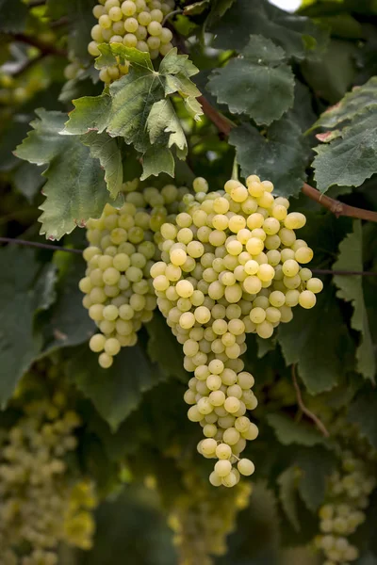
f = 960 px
For this image, determine the depth of the grape stem located at (305, 408). Use centimeters. No need to be exact. Format: JSON
Answer: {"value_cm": 101}
For this image, determine the depth of the green leaf located at (356, 298). Use centimeters. No need to be exact. Format: JSON
Answer: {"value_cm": 89}
For this image, determine the depth of the grape bunch located at (230, 302). Use centimeters. No need to be exact. Format: JSON
Answer: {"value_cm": 76}
